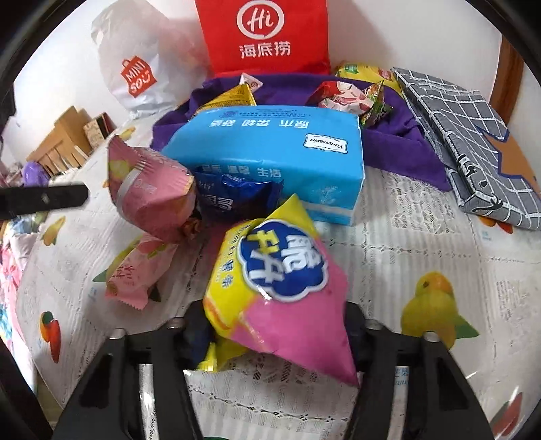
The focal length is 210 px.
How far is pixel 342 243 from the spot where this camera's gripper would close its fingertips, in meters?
0.057

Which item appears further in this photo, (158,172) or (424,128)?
(424,128)

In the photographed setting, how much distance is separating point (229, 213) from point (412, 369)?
0.141m

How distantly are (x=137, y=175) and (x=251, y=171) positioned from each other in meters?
0.071

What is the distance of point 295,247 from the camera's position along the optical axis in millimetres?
83

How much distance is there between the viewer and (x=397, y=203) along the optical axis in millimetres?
161

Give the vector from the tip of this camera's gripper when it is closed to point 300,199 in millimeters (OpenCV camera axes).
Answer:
(16, -57, 8)

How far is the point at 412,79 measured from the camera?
22.8 centimetres

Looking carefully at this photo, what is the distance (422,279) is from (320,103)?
25.6 cm

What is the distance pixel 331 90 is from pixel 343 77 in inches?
3.86

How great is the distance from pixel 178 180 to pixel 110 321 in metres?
0.133

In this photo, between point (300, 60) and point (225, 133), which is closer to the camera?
point (225, 133)

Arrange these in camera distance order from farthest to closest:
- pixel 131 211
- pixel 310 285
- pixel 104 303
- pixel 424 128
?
pixel 424 128 → pixel 104 303 → pixel 131 211 → pixel 310 285

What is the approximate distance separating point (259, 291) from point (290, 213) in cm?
4.6

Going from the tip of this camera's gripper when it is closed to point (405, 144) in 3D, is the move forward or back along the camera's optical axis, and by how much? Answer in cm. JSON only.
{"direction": "forward", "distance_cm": 2.8}

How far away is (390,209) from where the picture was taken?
0.519 ft

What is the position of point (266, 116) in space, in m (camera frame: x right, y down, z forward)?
(-0.006, -0.087, 0.143)

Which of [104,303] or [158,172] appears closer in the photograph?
[158,172]

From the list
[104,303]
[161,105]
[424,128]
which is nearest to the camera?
[104,303]

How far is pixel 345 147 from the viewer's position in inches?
4.62

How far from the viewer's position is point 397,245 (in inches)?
5.47

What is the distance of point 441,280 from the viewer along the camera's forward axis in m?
0.117

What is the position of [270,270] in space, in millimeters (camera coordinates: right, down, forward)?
(-1, 15, 75)

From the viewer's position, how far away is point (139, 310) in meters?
0.125

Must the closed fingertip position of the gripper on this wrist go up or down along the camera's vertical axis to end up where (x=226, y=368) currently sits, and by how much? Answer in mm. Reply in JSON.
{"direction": "down", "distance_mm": 45}

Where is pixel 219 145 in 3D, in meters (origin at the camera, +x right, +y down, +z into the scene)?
(-0.037, -0.058, 0.131)

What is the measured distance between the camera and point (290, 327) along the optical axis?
6.6cm
